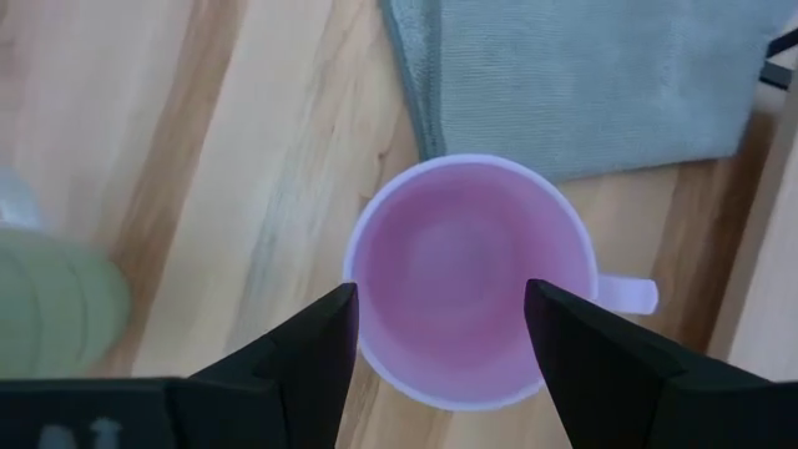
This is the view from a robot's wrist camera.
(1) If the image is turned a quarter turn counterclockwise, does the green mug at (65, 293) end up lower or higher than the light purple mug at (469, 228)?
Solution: Lower.
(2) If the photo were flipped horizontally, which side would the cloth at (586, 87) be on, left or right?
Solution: Left.
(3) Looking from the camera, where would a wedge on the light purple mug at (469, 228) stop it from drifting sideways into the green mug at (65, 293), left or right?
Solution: Left.
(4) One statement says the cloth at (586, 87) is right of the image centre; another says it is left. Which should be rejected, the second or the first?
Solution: The second.
